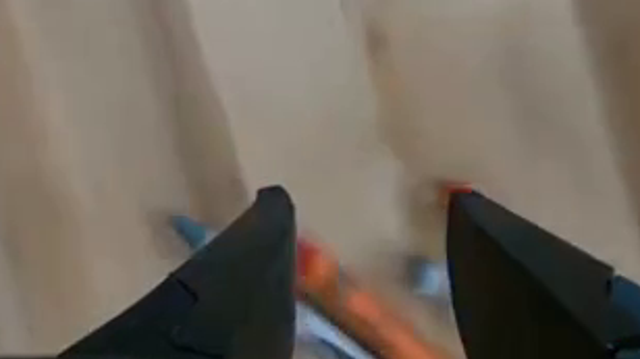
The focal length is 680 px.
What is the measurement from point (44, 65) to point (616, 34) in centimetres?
14.0

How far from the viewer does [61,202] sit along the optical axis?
173mm

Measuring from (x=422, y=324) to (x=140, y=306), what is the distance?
11.4cm

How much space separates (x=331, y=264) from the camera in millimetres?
168

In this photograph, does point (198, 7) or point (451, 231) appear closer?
point (451, 231)

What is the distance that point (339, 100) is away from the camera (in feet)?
0.534

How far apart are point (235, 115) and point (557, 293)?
0.355 feet

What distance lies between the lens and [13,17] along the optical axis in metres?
0.165

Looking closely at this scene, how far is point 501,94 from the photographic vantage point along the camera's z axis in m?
0.159

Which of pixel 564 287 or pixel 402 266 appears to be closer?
pixel 564 287

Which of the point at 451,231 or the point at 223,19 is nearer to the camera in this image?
the point at 451,231

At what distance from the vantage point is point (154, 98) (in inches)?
6.55

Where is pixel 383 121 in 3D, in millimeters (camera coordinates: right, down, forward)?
(15, -14, 163)

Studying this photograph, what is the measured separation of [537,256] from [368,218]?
8.8 cm

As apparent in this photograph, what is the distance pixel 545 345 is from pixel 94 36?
0.133 m

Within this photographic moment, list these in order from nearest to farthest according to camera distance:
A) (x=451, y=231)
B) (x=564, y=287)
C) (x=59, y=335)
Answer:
(x=564, y=287)
(x=451, y=231)
(x=59, y=335)

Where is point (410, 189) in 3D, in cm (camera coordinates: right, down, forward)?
(2.2, 0.2, 16.5)

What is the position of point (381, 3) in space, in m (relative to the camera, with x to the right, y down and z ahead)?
(0.015, -0.042, 0.158)

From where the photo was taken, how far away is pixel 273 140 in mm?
166

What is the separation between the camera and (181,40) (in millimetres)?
163

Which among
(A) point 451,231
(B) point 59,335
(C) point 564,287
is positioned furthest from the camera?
(B) point 59,335

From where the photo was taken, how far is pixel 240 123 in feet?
0.544

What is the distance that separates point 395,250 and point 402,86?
4.0cm
